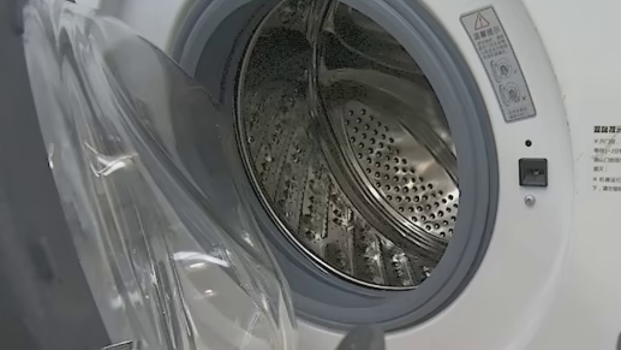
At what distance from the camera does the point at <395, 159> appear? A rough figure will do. It's 831 mm away.
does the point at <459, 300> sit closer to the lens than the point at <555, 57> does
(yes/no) No
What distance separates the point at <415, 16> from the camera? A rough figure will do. About 430 mm.
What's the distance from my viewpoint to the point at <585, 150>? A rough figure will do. Estimated at 368 mm.
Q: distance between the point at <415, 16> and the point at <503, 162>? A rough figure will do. It comes to 122 mm.
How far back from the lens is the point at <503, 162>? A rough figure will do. Around 425 mm.
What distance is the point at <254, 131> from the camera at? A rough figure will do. About 697 mm.
